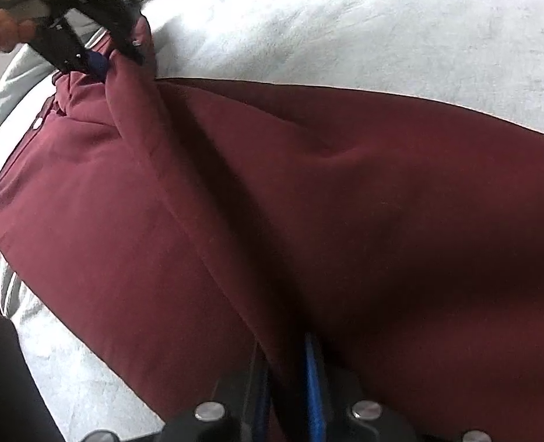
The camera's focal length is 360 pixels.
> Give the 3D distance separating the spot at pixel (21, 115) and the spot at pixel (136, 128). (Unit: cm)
56.2 centimeters
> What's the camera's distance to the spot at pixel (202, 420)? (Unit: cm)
7.4 centimeters
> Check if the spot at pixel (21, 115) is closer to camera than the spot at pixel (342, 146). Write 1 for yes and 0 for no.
0
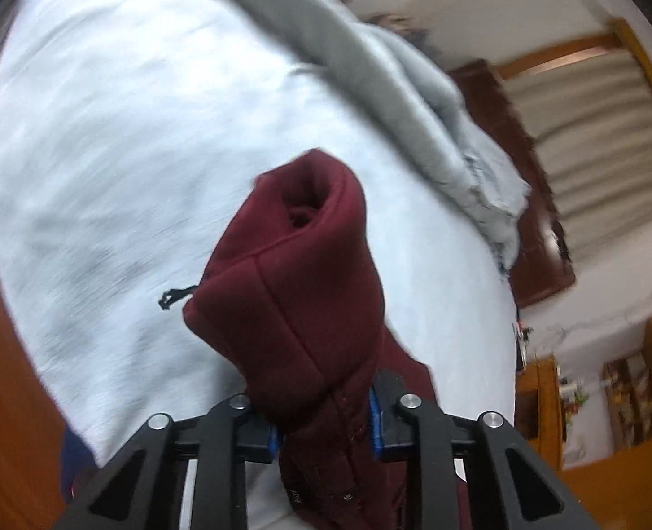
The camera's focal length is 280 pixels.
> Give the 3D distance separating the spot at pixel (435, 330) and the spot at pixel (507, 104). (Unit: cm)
178.7 centimeters
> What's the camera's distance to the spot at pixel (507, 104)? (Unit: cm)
130.9 centimeters
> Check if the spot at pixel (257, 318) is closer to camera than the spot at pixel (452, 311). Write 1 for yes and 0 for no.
1
